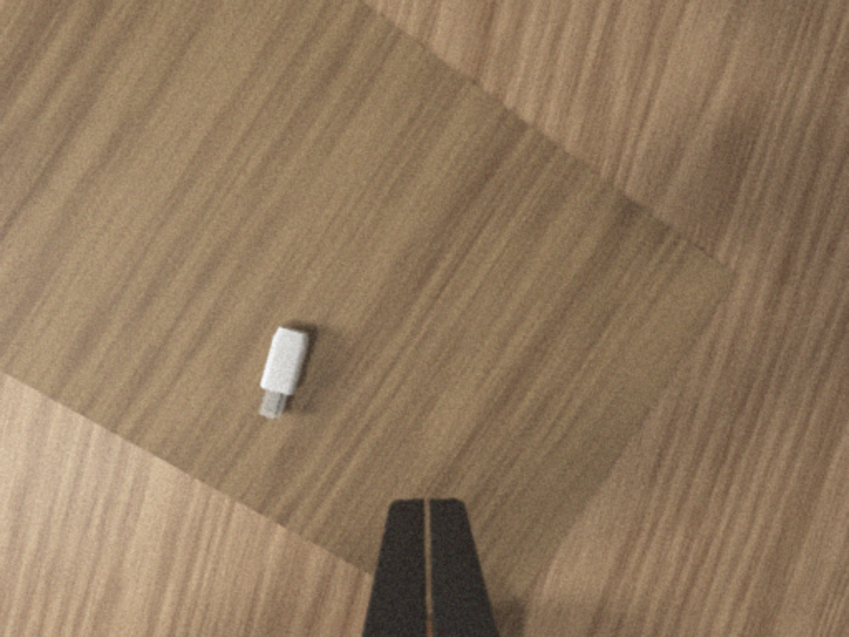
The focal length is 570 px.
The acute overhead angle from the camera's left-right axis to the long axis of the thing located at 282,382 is 73°.
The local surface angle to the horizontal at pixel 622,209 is 0°.
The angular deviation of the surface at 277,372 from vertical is 88°.
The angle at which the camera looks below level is 81°.
